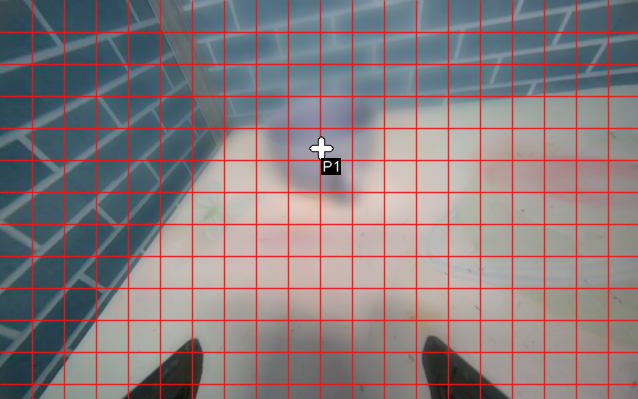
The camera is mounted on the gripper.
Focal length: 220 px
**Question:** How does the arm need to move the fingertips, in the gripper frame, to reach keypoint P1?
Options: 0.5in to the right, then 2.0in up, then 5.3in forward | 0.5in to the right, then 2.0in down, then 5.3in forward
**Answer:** 0.5in to the right, then 2.0in up, then 5.3in forward

